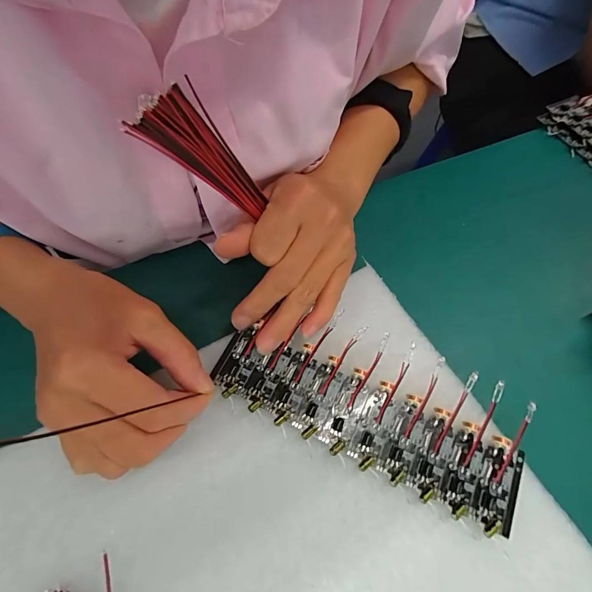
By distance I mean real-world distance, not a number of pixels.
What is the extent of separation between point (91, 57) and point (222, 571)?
233 millimetres

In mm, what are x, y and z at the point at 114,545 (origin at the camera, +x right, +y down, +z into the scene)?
(-80, 110, 158)

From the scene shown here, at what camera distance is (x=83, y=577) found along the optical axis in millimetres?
152

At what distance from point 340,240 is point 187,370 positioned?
10.4cm

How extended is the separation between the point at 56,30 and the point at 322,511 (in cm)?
23.9

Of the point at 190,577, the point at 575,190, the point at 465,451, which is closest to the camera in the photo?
the point at 190,577

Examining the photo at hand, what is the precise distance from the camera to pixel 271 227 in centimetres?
18.1

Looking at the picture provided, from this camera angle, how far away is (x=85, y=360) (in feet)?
0.466

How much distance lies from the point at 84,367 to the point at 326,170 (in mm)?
180

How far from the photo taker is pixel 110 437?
0.150 meters

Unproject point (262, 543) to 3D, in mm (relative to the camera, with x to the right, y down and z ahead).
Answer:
(-15, 113, 164)

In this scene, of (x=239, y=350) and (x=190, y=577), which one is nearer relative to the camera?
(x=190, y=577)

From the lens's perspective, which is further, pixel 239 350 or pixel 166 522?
pixel 239 350

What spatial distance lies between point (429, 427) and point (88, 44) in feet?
0.791

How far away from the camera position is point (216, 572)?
15.7 cm

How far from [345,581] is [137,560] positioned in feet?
0.302

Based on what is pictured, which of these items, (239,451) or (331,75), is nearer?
(239,451)

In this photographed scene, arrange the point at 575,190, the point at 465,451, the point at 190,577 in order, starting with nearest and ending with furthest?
1. the point at 190,577
2. the point at 465,451
3. the point at 575,190

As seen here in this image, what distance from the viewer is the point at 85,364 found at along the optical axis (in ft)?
0.465

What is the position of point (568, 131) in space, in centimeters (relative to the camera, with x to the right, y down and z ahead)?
(24.4, -14.7, 32.0)

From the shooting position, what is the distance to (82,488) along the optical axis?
168mm

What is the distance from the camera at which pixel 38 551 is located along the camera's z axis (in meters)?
0.156

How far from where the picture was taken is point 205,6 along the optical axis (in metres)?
0.142
